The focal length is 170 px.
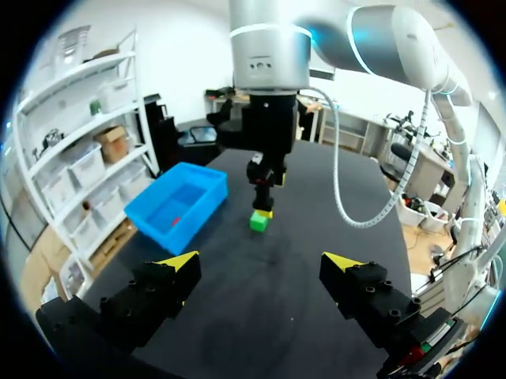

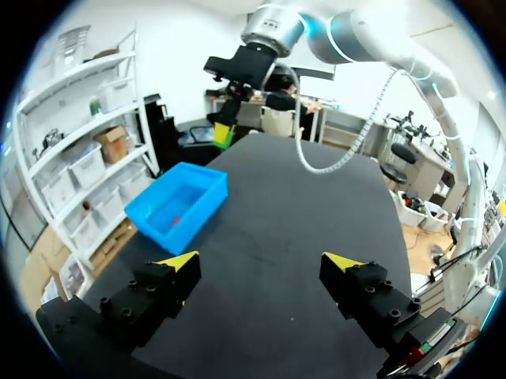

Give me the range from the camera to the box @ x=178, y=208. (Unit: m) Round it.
The box @ x=178, y=208 is at a depth of 0.40 meters.

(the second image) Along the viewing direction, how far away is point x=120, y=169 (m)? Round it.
The picture puts point x=120, y=169 at a depth of 1.19 meters.

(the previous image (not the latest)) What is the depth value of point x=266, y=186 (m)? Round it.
From where the picture was taken, point x=266, y=186 is about 0.23 meters away.

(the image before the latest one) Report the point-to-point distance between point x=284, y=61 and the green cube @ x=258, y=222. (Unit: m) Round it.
distance from point x=284, y=61 to the green cube @ x=258, y=222 is roughly 0.29 meters

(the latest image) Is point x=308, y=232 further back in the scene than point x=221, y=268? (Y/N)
Y.

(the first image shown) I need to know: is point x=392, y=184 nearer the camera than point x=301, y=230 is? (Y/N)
N.

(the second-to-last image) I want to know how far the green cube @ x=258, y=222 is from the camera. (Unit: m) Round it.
Relative to the camera, the green cube @ x=258, y=222 sits at a depth of 0.35 meters.

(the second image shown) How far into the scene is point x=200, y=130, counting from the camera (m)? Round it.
From the lens, point x=200, y=130 is about 1.78 meters away.

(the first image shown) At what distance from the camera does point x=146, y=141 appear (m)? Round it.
In camera coordinates, point x=146, y=141 has a depth of 1.16 meters.

